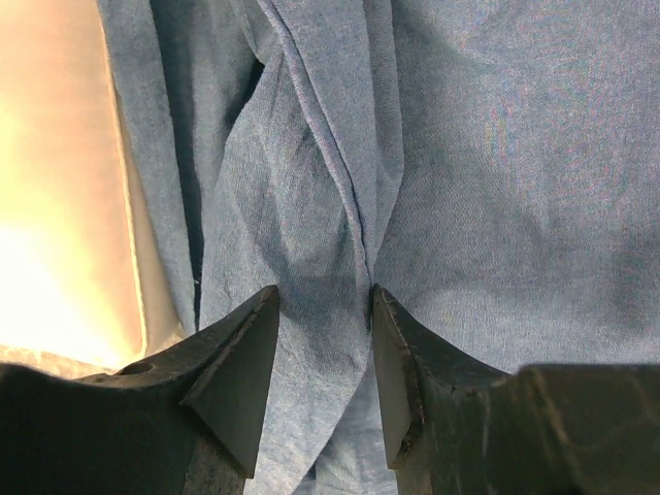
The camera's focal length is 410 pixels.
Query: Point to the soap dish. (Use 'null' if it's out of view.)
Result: null
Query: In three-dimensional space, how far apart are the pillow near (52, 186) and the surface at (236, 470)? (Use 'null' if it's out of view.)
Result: roughly 159 millimetres
